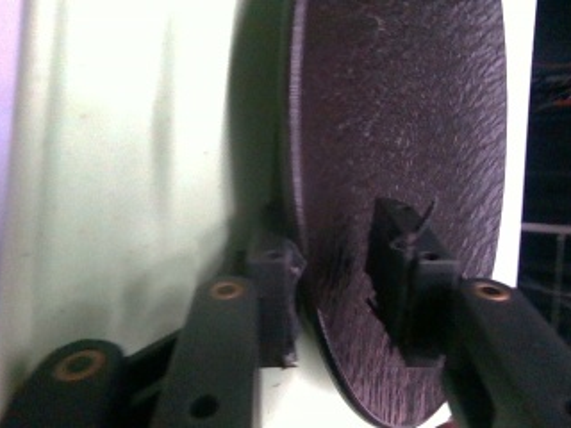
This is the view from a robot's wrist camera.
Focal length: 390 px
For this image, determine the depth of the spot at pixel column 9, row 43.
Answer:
Close to 6.7 centimeters.
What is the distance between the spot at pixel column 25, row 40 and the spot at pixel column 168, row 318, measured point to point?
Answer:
5.7 centimeters or so.
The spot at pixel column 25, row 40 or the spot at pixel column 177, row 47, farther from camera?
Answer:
That's the spot at pixel column 177, row 47.
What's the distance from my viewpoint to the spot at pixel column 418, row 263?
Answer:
Maybe 7.2 centimeters.
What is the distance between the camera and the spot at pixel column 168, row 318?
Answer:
Its depth is about 7.9 centimeters.
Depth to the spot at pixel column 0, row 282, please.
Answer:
6.8 centimeters or so.
